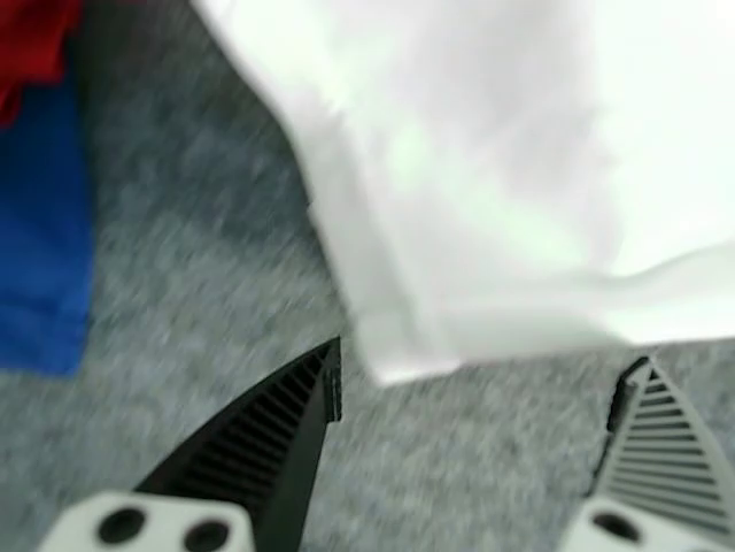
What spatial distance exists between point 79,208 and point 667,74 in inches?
6.63

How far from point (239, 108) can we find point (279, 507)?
10.3 cm

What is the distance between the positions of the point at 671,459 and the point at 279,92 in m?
0.124

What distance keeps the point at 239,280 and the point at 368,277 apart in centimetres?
3.8

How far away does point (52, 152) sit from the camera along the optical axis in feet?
0.469

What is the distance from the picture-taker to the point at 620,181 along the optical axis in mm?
150

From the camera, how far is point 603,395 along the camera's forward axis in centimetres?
16.4

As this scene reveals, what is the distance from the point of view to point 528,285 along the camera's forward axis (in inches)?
6.07

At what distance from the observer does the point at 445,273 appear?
15.5 centimetres

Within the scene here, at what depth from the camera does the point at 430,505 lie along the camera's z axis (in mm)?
174

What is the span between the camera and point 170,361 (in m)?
0.163

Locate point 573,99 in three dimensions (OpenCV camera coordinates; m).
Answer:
(0.061, -0.048, 0.147)

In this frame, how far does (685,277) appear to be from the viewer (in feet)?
0.498

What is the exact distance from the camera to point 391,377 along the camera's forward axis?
0.533ft

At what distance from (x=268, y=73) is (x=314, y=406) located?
0.091m

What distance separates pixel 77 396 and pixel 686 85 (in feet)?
0.668

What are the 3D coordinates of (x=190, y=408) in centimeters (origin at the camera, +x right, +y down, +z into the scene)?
(-5.3, 4.4, 16.6)

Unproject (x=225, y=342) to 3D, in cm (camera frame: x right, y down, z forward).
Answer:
(-4.0, 2.2, 16.0)
